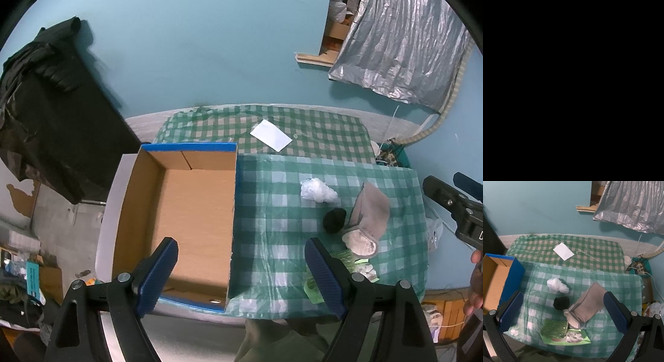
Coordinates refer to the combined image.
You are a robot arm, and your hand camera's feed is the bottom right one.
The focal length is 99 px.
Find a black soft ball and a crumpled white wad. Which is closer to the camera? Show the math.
Black soft ball: at (561, 302), depth ≈ 34.4 cm
Crumpled white wad: at (557, 285), depth ≈ 38.6 cm
Comparison: 34.4 < 38.6
Closer: black soft ball
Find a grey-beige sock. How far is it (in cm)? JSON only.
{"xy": [586, 306], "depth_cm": 32.2}
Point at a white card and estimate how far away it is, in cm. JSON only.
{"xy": [563, 251], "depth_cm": 92.9}
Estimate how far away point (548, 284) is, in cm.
39.5
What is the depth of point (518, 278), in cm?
42.9
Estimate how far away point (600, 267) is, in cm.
83.5
